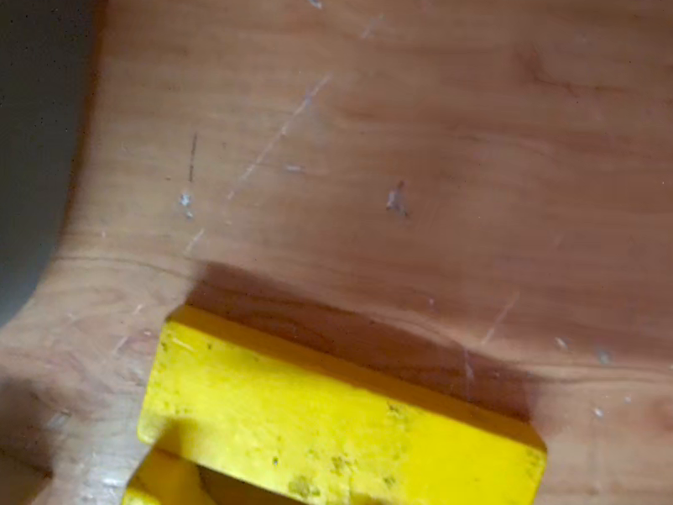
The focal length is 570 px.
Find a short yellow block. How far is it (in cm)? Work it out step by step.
Location: (280, 415)
Endpoints: (151, 373), (531, 504)
Size in the image = √((531 - 151)² + (504 - 373)²) = 402 px
Physical size ≈ 9.0 cm
Distance from the camera = focal length × physical size / size in the image = 570 × 9.0 / 402 = 12.8 cm
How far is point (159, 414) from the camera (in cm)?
13.4
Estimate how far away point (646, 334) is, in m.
0.131
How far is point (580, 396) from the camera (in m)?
0.134
